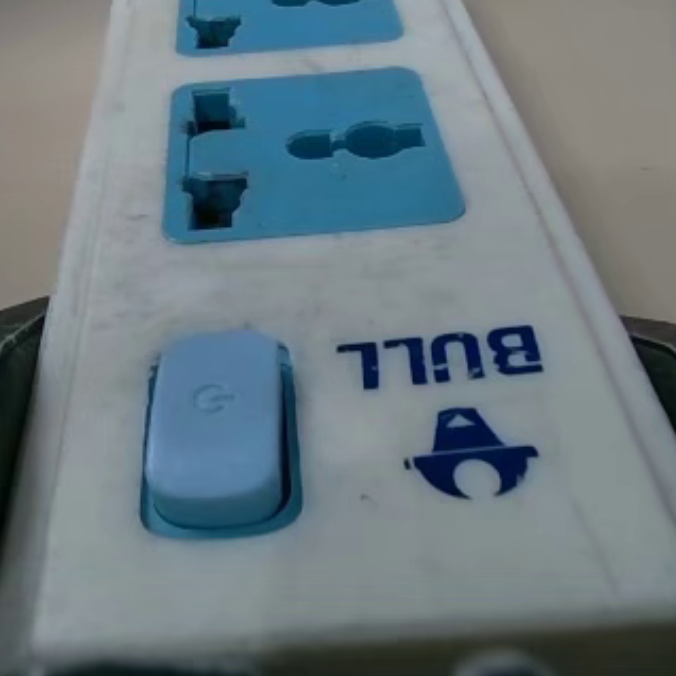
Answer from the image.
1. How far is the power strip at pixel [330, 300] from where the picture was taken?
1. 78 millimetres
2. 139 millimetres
1
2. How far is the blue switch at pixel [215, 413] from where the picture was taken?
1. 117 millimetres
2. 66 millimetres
2
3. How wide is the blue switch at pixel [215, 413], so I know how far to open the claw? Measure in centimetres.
1.1 centimetres
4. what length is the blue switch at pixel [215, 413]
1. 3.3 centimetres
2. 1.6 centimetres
2
